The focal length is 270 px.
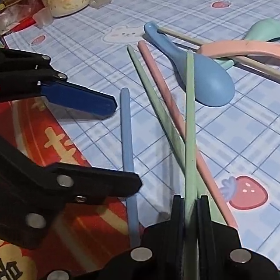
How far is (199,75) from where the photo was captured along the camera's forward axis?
21.2cm

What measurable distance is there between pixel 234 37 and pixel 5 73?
0.766ft

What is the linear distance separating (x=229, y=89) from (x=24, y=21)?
41.9cm

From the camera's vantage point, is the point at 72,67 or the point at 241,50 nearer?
the point at 241,50

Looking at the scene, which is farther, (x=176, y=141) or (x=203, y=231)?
(x=176, y=141)

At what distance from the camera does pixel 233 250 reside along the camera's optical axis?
7.8cm

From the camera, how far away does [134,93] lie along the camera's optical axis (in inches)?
9.33

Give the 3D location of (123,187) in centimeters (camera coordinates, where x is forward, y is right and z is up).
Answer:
(14.9, -1.0, -2.6)

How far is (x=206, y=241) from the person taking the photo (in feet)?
0.28

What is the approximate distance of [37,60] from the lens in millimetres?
186

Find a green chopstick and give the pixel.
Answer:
(189, 114)

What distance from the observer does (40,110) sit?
0.25 m

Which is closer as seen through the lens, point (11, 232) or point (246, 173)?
point (11, 232)

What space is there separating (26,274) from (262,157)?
0.18m

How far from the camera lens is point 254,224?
14.0 centimetres

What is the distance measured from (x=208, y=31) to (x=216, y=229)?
0.26 m

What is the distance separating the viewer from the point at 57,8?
0.39 metres

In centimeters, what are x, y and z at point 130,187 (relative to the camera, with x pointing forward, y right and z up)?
(15.1, -0.6, -2.7)
